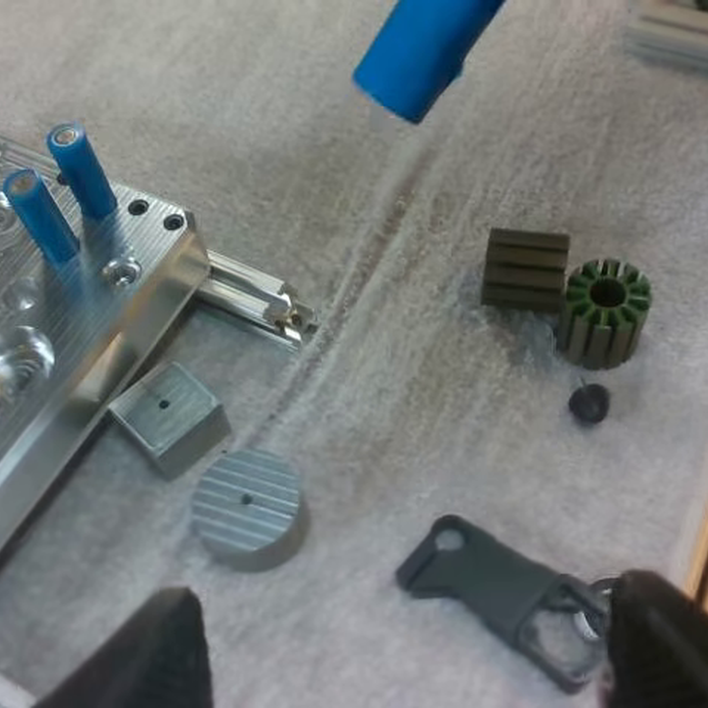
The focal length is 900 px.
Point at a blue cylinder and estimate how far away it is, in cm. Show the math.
Pixel: (68, 140)
Edges: (59, 125), (104, 216)
Apparent span = sqrt((104 - 59)^2 + (216 - 125)^2) = 102 px
True span ≈ 4.9 cm
Depth = focal length * true span / apparent span = 900 * 4.9 / 102 = 43.2 cm
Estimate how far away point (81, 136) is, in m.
0.42
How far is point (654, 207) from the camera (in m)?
0.50
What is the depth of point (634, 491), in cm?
41.9
